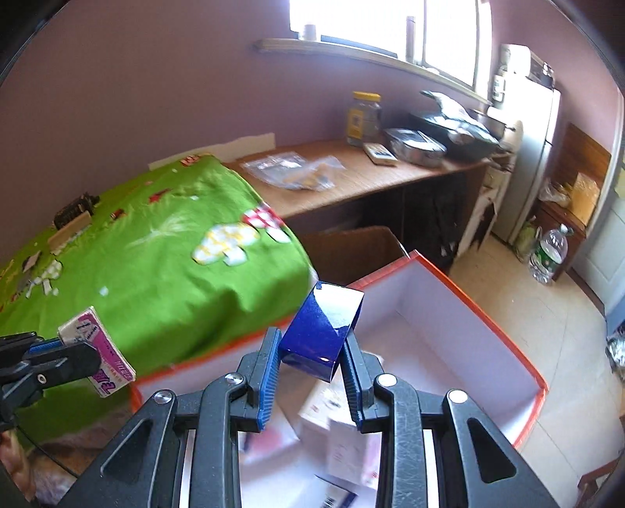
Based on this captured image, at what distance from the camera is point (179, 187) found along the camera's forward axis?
0.31m

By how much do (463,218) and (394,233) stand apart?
1.344ft

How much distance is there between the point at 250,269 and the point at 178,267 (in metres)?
0.07

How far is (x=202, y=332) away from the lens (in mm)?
163

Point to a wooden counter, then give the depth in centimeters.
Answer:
(352, 176), 41.6 centimeters

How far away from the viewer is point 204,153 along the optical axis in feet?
1.39

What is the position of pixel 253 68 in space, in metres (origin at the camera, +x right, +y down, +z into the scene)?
(-0.120, -0.438, 0.379)

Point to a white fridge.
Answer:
[535, 149]

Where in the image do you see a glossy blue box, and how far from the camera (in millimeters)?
(322, 326), 108 millimeters

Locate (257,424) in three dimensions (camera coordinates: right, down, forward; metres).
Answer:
(-0.016, 0.048, 0.062)

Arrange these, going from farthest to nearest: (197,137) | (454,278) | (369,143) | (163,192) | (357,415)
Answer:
(454,278)
(369,143)
(197,137)
(163,192)
(357,415)

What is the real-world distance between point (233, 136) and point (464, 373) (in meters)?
0.61

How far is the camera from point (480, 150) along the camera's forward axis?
514 mm

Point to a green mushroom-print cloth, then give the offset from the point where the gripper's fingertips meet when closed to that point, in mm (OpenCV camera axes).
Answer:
(164, 270), offset (-130, -36, 61)

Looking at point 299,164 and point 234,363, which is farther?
point 299,164

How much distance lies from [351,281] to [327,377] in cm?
45.7

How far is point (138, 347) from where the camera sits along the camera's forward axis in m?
0.14

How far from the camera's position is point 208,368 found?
188mm

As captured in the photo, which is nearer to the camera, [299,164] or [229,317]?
[229,317]

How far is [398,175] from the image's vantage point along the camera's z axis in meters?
0.44

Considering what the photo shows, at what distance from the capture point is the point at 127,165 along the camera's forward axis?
0.36m
